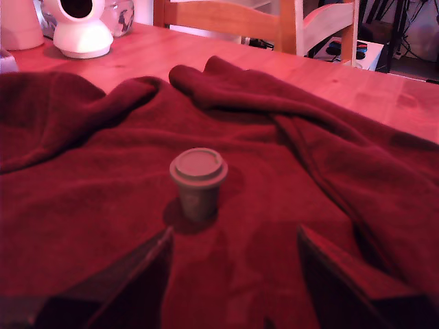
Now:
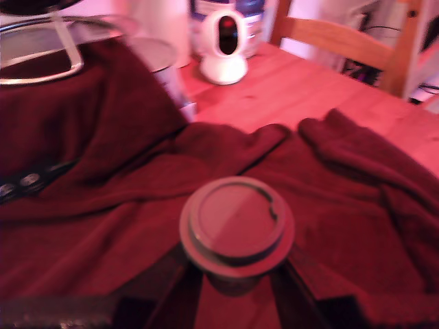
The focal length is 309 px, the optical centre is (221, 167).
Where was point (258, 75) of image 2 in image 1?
[132, 48]
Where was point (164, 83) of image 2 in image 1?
out of view
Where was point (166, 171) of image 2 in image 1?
out of view
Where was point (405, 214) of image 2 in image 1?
[308, 143]
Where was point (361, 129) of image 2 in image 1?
[247, 71]
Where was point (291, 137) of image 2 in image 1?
[161, 88]
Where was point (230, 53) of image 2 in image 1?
[84, 16]
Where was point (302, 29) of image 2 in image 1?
[185, 13]
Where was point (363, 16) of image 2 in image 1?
hidden
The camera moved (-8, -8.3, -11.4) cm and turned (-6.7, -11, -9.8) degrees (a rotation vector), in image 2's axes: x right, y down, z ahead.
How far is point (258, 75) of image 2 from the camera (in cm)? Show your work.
Same point in image 1: (132, 48)
Lens distortion: small
Corrected for the turn = (132, 48) rotated by (6.7, 11, 9.8) degrees = (215, 0)
Parallax in y = 0 - 75 = -75 px
Pixels from centre = 0 - 167 = -167 px
Depth = (focal length * move down - pixels from centre * move ahead) / parallax = (309 * (-8.3) - (-167) * (-11.4)) / (-75) = (-2564.7 - 1903.8) / (-75) = -4468.5 / (-75) = 59.6 cm
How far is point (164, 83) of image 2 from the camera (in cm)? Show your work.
Same point in image 1: out of view, so can't triangulate
Depth ~ 37.7 cm
